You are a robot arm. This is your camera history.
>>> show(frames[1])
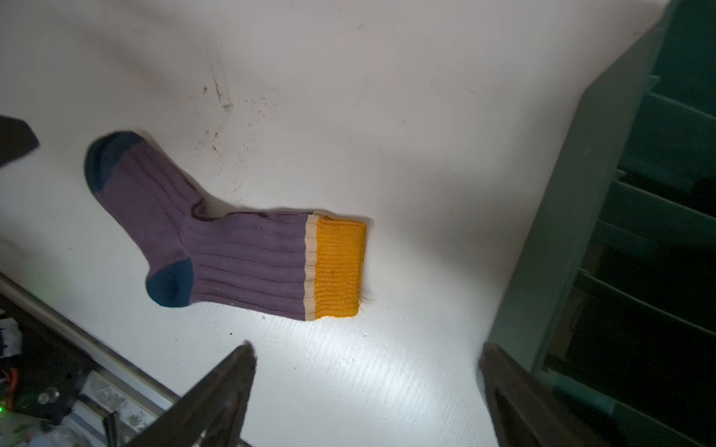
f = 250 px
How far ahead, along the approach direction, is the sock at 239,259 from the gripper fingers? 13.5 cm
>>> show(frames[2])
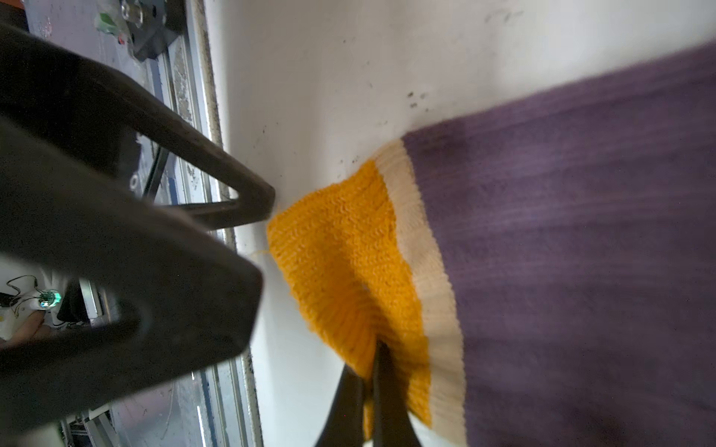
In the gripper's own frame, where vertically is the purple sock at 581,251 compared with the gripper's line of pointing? up 5.6 cm
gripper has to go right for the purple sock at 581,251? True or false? true
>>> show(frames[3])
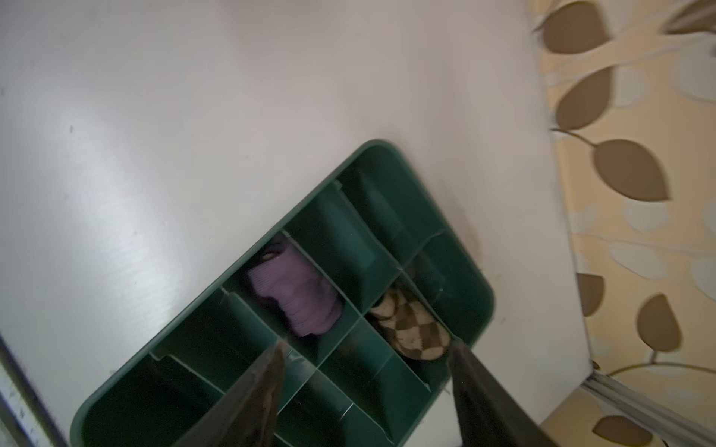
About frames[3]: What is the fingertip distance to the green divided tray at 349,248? 21.8 cm
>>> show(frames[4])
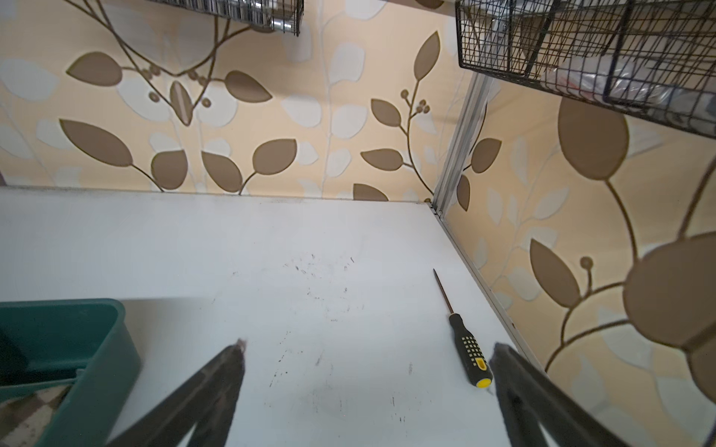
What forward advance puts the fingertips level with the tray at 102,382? 7.5 cm
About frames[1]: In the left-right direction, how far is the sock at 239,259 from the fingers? left 11.8 cm
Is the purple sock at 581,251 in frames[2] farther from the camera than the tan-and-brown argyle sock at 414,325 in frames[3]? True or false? false
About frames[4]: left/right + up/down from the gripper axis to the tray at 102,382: left 22.9 cm, then down 13.2 cm
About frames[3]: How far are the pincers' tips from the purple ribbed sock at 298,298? 15.4 cm
